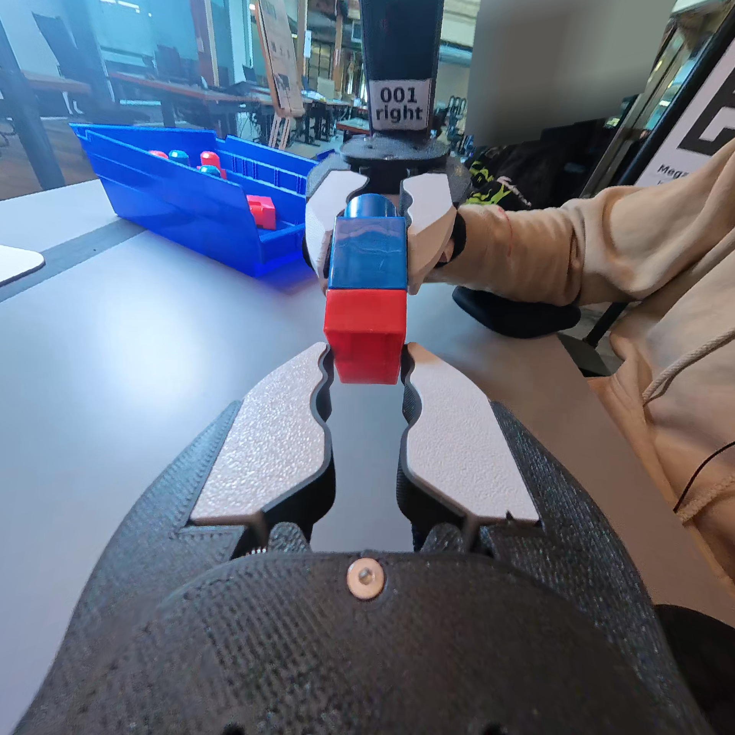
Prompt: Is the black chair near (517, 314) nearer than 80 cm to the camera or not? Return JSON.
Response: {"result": true}

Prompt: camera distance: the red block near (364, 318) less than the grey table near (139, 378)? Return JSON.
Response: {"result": true}

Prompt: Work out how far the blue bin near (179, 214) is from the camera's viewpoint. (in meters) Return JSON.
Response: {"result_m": 0.374}

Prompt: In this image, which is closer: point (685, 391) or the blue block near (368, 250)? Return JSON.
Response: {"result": "blue block near (368, 250)"}

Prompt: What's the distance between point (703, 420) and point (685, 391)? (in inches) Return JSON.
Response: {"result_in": 1.1}

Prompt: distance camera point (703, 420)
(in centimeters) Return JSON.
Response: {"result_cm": 24.9}

